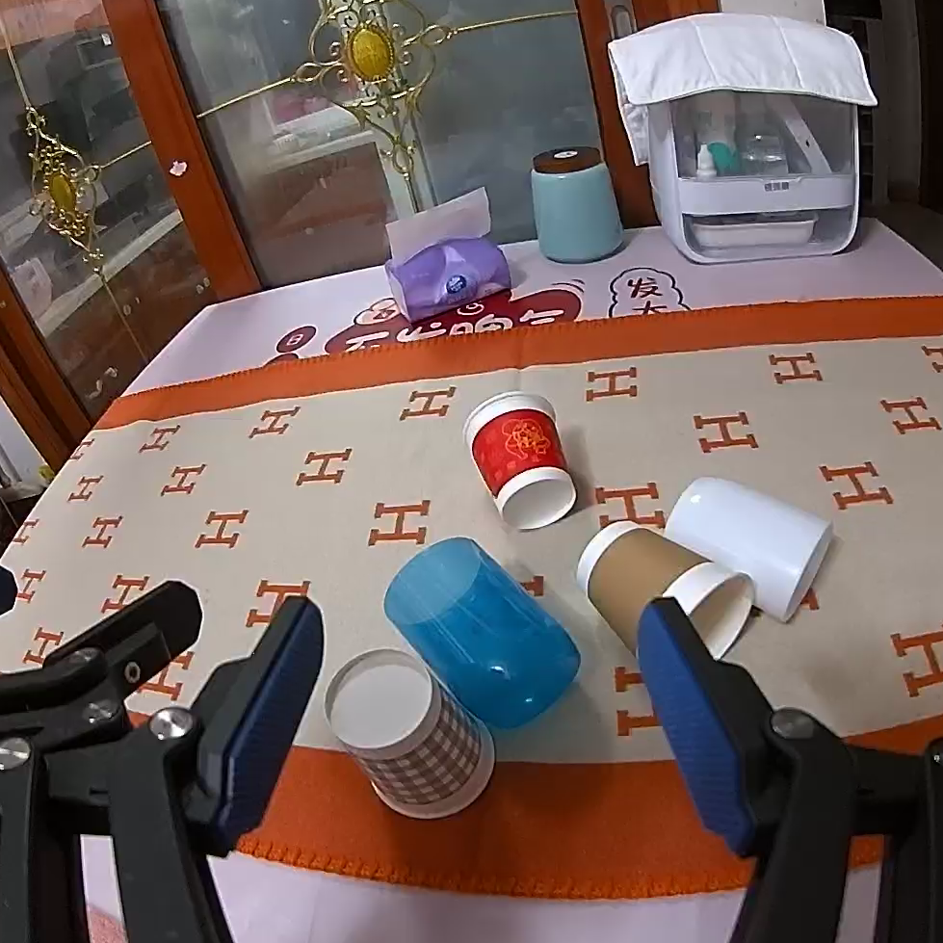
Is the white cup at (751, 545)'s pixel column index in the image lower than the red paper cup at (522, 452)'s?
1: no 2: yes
1

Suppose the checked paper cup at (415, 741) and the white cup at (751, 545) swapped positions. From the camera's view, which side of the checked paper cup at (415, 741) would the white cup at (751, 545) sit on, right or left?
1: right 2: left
2

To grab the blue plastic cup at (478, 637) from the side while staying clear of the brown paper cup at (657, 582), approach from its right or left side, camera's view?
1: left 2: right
1

